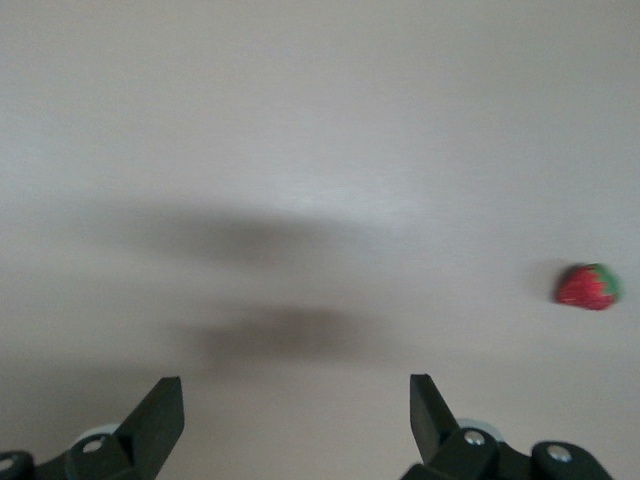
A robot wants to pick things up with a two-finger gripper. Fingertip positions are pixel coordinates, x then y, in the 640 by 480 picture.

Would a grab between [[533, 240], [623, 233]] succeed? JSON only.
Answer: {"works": false, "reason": "misses"}

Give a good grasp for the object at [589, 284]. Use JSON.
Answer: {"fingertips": [[570, 320], [587, 247]]}

